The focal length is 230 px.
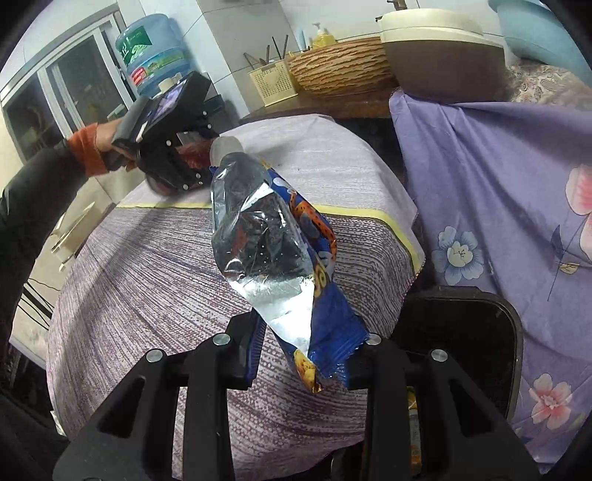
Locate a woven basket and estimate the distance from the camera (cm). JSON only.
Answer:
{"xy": [340, 67], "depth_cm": 40.5}

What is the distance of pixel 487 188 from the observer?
0.909 ft

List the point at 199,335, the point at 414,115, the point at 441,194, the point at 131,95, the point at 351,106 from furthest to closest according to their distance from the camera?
the point at 131,95 > the point at 351,106 > the point at 441,194 > the point at 414,115 > the point at 199,335

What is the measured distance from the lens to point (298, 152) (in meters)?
0.30

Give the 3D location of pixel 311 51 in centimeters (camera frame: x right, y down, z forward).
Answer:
(3.5, -44.5, 40.2)

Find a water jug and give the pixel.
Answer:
(152,52)

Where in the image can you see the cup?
[226, 148]

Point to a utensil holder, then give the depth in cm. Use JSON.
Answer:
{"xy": [274, 85], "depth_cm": 68.9}

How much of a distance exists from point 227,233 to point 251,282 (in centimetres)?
2.4

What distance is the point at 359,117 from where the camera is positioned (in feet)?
1.43

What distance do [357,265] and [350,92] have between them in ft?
1.65

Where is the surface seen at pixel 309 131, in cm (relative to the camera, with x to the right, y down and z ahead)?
(2.1, -17.9, 35.0)

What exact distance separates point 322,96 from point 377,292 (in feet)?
1.88

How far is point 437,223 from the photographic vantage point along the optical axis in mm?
418

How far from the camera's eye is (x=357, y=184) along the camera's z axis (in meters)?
0.21

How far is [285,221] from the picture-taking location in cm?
9.0

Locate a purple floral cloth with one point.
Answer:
(500, 167)

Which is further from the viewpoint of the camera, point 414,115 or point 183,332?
point 414,115

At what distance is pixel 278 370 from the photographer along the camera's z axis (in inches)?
4.61

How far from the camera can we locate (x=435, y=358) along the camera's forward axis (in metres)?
0.06

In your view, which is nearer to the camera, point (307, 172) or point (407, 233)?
point (407, 233)

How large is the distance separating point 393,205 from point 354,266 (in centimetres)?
8.3

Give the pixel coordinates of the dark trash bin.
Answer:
[511, 333]
